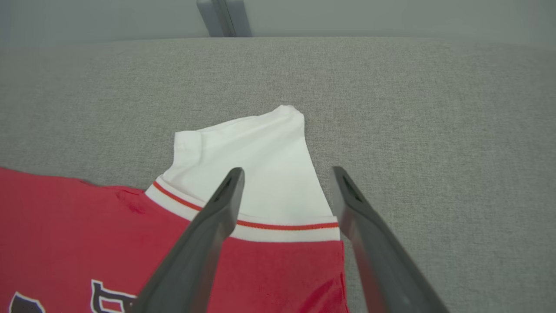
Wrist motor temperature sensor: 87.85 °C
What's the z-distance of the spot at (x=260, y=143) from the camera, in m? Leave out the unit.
0.192
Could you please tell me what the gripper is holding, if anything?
The gripper does not appear to be holding anything.
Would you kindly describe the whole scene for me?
A red and white piece of fabric, which looks like a garment with striped trim, lies on a grey textured surface. Two dark gripper fingers reach in from the bottom of the view. A smoother grey-green band runs along the top, with part of a grey object in front of it.
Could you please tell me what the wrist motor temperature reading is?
87.85 °C
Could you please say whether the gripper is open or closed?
It is open.
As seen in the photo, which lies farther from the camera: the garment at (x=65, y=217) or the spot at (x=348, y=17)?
spot at (x=348, y=17)
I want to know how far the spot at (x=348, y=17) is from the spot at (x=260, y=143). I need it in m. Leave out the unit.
0.458
